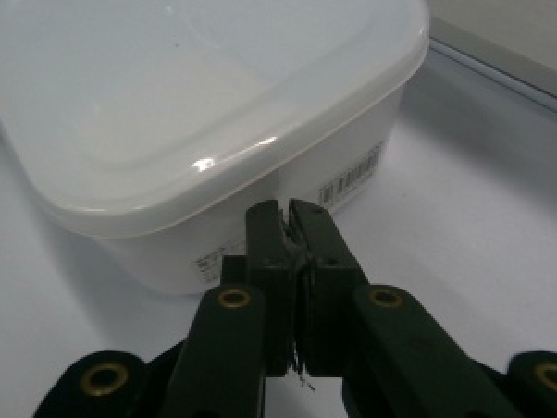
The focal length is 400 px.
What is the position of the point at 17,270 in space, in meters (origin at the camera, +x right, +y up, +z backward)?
(-0.101, -0.024, -0.148)

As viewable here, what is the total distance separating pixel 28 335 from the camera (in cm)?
13.5

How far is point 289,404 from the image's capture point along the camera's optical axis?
119mm

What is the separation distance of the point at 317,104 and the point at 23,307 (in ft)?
0.416

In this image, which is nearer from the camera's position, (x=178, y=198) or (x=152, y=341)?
(x=178, y=198)

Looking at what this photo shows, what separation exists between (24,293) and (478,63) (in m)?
0.206

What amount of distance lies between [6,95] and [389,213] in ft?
0.421

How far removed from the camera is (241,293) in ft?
0.227

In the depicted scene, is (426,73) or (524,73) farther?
(426,73)

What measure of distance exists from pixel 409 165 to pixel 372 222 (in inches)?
1.17

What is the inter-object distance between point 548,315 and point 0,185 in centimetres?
21.4

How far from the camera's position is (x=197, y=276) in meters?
0.108

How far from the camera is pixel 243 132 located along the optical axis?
0.095m

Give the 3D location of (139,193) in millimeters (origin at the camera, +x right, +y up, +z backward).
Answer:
(-31, 3, -87)

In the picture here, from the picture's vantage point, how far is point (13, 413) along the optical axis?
0.122 meters

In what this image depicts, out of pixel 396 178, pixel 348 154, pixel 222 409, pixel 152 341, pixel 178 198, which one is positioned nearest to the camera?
pixel 222 409

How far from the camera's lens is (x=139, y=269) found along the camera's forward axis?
0.116 meters

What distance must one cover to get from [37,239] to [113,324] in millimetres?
52

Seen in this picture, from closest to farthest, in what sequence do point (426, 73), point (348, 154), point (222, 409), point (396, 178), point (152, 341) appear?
point (222, 409)
point (348, 154)
point (152, 341)
point (396, 178)
point (426, 73)

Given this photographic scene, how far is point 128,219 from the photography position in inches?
3.41

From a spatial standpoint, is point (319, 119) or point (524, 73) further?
point (524, 73)

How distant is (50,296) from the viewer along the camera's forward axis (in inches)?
5.58

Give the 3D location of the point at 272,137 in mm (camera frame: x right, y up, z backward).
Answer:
(-1, 17, -95)
